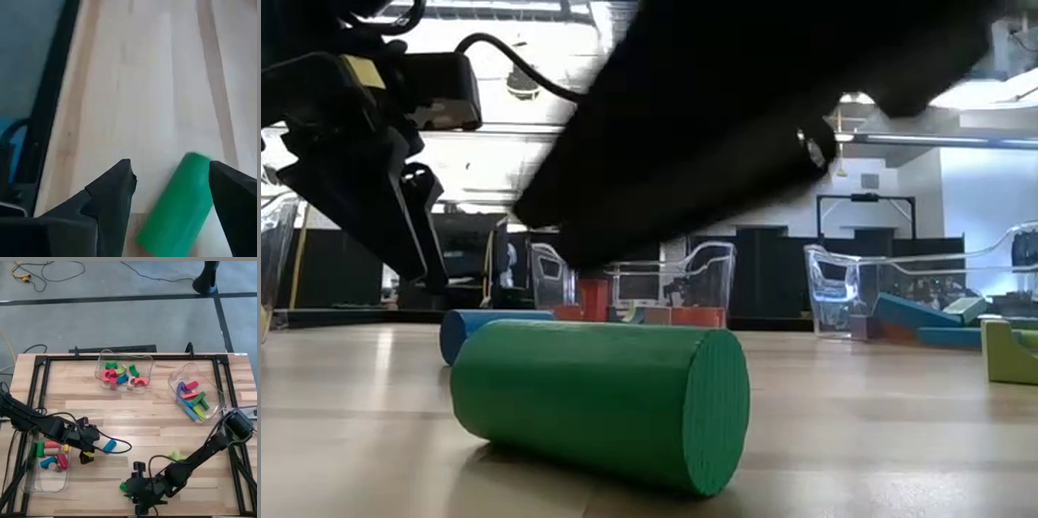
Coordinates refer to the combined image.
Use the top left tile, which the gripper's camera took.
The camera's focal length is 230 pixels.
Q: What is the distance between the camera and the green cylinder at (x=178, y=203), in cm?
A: Around 12.5 cm.
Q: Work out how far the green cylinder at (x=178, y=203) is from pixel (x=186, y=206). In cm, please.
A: Around 0.4 cm.
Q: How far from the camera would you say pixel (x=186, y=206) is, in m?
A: Around 0.124 m.
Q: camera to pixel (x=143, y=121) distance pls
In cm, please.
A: Around 18.2 cm.
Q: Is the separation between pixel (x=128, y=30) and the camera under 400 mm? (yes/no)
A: Yes.
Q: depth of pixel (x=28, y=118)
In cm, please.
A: Around 19.9 cm.
